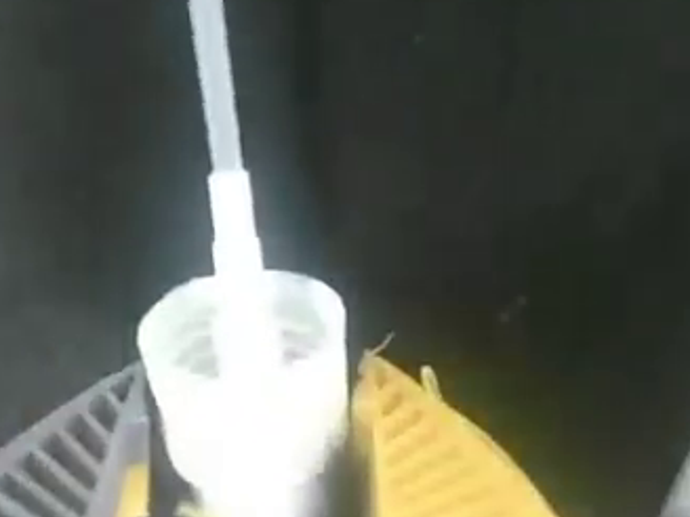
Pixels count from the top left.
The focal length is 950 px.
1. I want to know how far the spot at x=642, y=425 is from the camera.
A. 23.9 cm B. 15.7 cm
B.
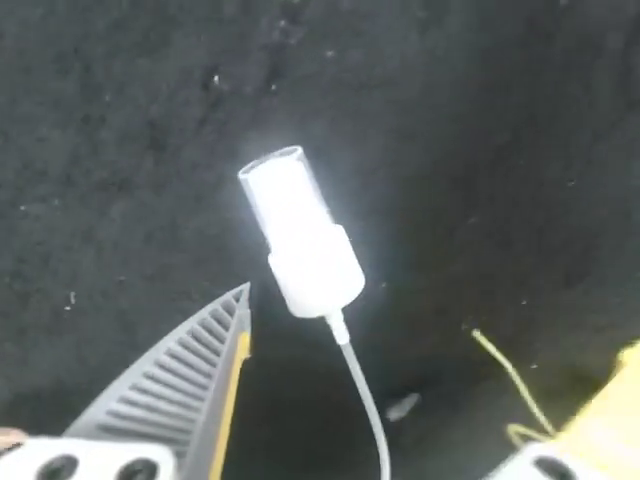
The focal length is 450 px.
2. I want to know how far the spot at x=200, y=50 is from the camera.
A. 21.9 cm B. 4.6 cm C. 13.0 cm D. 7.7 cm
C.
